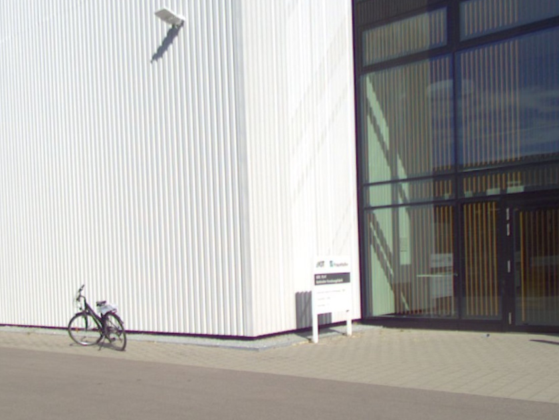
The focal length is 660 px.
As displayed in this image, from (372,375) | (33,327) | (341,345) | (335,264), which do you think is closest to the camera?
(372,375)

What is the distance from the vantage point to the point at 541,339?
11566 millimetres

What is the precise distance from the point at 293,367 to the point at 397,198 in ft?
26.5

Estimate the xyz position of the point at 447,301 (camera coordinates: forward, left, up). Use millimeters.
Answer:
(13773, -3333, -1796)

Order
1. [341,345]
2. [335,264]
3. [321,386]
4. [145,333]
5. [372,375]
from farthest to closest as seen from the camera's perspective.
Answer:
[145,333] → [335,264] → [341,345] → [372,375] → [321,386]

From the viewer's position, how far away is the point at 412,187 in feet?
56.3

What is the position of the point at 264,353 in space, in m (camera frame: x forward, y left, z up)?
(10.76, 0.24, -2.27)

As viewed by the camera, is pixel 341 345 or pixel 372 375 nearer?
pixel 372 375

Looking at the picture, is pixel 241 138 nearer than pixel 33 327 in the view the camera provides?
Yes

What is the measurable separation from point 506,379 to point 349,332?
4982 mm

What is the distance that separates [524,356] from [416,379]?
238cm

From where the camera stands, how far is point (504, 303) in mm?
13071

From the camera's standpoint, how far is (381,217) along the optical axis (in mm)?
15133

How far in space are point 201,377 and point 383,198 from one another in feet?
27.2

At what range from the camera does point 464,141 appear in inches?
535

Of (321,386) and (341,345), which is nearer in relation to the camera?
(321,386)

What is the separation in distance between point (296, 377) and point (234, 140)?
16.4ft

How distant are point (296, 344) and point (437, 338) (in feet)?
8.29

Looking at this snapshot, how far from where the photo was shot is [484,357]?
9690 mm

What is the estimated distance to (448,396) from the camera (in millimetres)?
7042

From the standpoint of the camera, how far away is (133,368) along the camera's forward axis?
31.7 feet

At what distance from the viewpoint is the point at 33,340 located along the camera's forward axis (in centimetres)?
1373

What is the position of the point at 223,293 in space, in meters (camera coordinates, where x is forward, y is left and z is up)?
(12.05, 1.02, -1.47)
